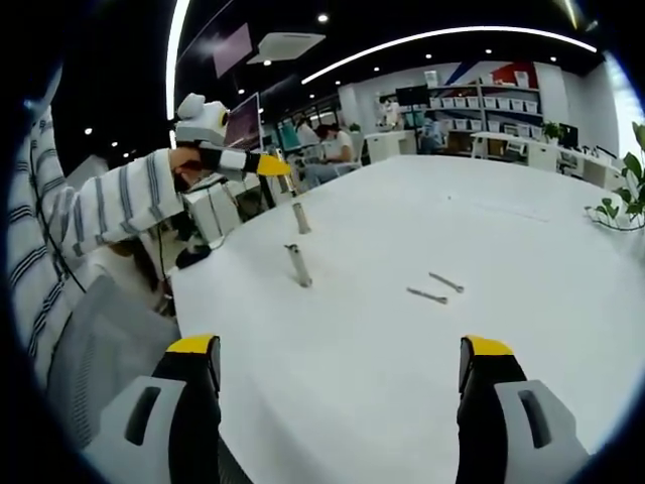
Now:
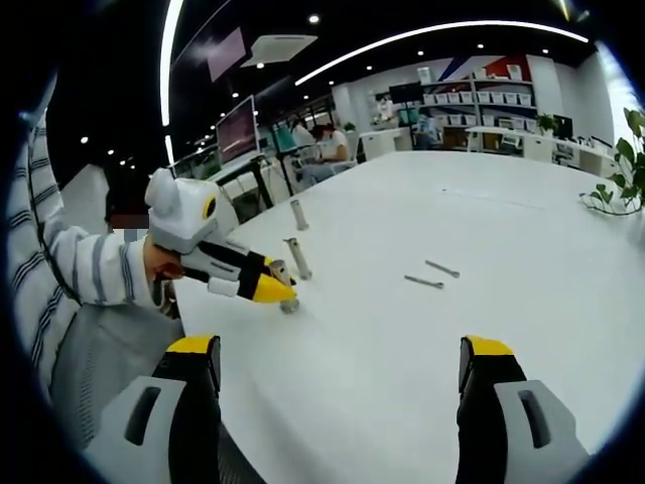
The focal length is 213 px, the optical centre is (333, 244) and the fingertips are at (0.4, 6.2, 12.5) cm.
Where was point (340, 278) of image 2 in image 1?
[341, 287]
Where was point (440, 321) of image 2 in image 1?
[443, 335]
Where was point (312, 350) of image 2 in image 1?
[312, 359]
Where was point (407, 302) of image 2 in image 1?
[409, 316]
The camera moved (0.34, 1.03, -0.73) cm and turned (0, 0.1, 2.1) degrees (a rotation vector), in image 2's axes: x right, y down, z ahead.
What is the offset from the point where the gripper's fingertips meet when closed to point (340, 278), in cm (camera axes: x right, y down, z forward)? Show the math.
Match in image 1: (341, 287)
Lens distortion: small
With the camera's turn undone = (341, 287) rotated by (0, -0.1, -2.1) degrees = (342, 287)
Parallax in y = 287 - 278 = 9 px, too small to triangulate
Depth by eye ≈ 28.7 cm
Right of the camera = (x - centre x) × depth / focal length = (340 - 333) × 28.7 / 213 = 0.9 cm
Down from the camera = (y - centre y) × depth / focal length = (278 - 244) × 28.7 / 213 = 4.6 cm
Offset = (right, down, depth) - fingertips = (0.9, 4.6, 28.7) - (0.4, 6.2, 12.5) = (0.5, -1.6, 16.2) cm
Between the fingers? no
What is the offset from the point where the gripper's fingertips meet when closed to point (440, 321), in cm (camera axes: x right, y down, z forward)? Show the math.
Match in image 1: (443, 335)
Lens distortion: too large to triangulate
Depth by eye ≈ 18.6 cm
Right of the camera ≈ 10.9 cm
Down from the camera ≈ 7.8 cm
Offset = (right, down, depth) - fingertips = (10.9, 7.8, 18.6) - (0.4, 6.2, 12.5) = (10.5, 1.6, 6.1) cm
Between the fingers? no
